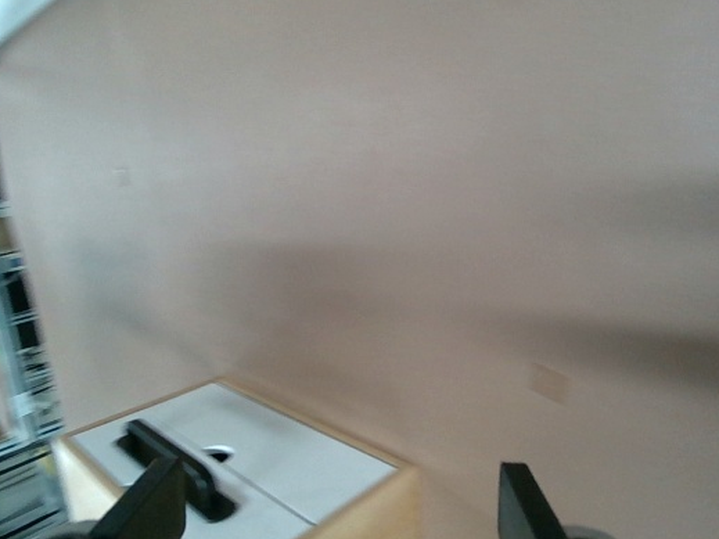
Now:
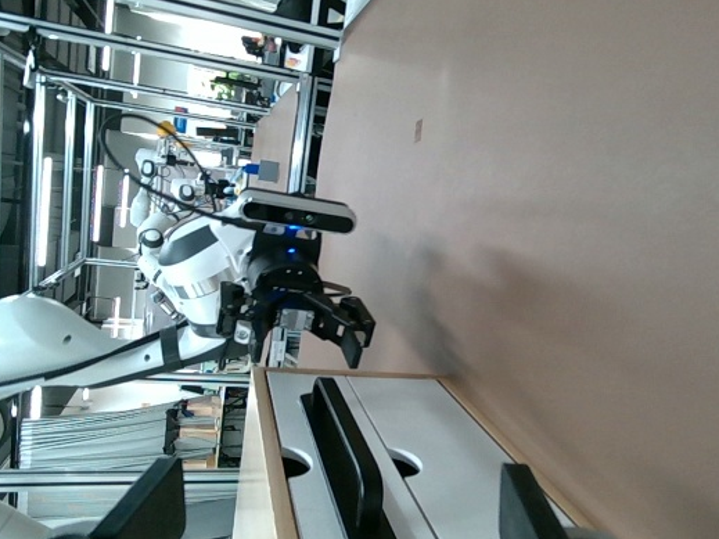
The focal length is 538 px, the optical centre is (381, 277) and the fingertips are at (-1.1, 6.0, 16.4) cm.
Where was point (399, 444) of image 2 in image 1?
[211, 442]
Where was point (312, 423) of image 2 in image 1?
[136, 457]
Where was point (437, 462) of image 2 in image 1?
[242, 442]
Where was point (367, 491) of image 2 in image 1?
[208, 482]
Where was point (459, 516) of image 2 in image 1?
[268, 469]
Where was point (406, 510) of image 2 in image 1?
[233, 482]
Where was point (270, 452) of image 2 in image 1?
[108, 492]
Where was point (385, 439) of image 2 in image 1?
[200, 443]
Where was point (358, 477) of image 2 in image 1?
[194, 477]
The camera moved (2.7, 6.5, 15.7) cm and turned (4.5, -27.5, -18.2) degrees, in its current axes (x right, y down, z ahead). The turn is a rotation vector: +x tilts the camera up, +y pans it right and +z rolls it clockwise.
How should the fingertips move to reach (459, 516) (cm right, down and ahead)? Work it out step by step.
Match in image 1: (268, 469)
Lens distortion: small
With the camera's turn undone = (268, 469) rotated by (-4.5, 27.5, 18.2) degrees = (464, 511)
Disparity in x = 464 - 459 = 5 px, too small to triangulate
Estimated depth ≈ 32.6 cm
Right of the camera = (x - centre x) * depth / focal length = (459 - 381) * 32.6 / 538 = 4.7 cm
Down from the camera = (y - centre y) * depth / focal length = (516 - 277) * 32.6 / 538 = 14.5 cm
From the fingertips = (right, down, depth) - fingertips = (4.7, 14.5, 32.6) - (-1.1, 6.0, 16.4) = (5.8, 8.5, 16.2) cm
Is that point where the fingertips would close? no
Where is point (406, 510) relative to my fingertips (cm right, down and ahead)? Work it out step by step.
Match in image 1: (233, 482)
Lens distortion: small
With the camera's turn undone = (233, 482) rotated by (-4.5, 27.5, 18.2) degrees = (428, 506)
Disparity in x = 428 - 406 = 22 px
Pixels from centre = 428 - 381 = 47 px
Depth = (focal length * move right - pixels from centre * move ahead) / disparity = (538 * 2.7 - 47 * 15.7) / 22 = (1452.6 - 737.9) / 22 = 714.7 / 22 = 32.5 cm
Right of the camera = (x - centre x) * depth / focal length = (406 - 381) * 32.5 / 538 = 1.5 cm
Down from the camera = (y - centre y) * depth / focal length = (510 - 277) * 32.5 / 538 = 14.1 cm
From the fingertips = (right, down, depth) - fingertips = (1.5, 14.1, 32.5) - (-1.1, 6.0, 16.4) = (2.6, 8.1, 16.1) cm
Is that point where the fingertips would close? no
